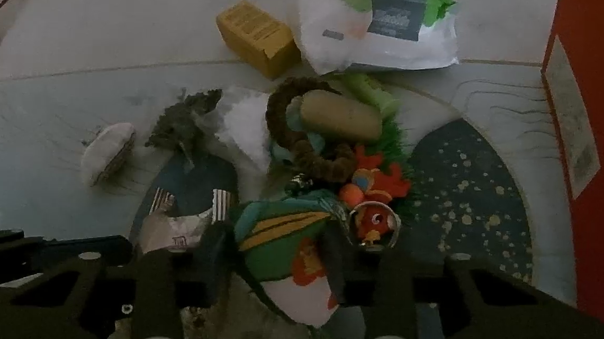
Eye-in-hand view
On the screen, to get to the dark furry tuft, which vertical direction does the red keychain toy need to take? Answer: Up.
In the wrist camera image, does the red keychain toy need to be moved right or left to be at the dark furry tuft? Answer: Left.
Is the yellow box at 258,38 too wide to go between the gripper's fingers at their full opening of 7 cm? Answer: No.
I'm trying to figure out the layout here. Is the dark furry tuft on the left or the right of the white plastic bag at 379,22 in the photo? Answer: Left.
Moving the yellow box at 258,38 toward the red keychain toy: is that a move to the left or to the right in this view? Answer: Right.
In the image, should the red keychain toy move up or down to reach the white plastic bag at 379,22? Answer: Up.
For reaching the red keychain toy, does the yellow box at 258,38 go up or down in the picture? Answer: Down.
